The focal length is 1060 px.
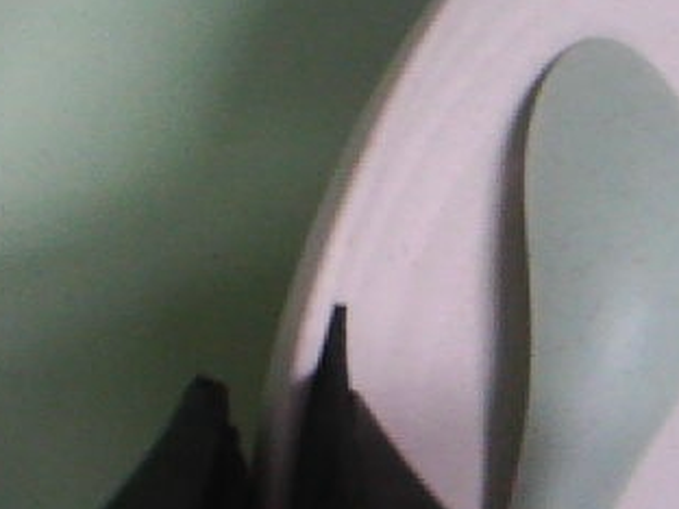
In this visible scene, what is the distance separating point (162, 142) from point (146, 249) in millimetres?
17

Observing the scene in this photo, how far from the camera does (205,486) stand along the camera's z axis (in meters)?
0.098

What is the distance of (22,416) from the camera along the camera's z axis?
0.152 meters

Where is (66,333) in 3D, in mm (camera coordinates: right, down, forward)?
(-41, 12, 157)

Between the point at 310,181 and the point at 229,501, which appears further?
the point at 310,181

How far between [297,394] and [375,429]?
0.041 ft

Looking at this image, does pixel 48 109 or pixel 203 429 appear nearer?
pixel 203 429

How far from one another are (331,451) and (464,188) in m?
0.066

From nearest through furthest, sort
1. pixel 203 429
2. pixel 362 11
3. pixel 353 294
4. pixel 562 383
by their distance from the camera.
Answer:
pixel 203 429
pixel 353 294
pixel 562 383
pixel 362 11

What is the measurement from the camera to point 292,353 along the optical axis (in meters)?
0.121

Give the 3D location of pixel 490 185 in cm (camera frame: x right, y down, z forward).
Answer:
(2.3, -1.1, 16.6)

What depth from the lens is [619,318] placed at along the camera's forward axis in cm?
17.6

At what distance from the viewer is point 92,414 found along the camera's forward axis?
0.159 metres

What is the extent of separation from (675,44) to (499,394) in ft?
0.225

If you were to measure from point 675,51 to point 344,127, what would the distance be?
0.059 m

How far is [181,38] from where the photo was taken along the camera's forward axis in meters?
0.173

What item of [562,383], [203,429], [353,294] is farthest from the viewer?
[562,383]

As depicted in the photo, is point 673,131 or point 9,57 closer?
point 9,57

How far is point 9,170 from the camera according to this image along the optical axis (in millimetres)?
153

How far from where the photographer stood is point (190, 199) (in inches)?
6.78

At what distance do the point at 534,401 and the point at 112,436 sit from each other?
2.68 inches

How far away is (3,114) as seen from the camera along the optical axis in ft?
0.501

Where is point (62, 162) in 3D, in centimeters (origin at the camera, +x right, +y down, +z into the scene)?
(-4.2, -1.4, 15.8)
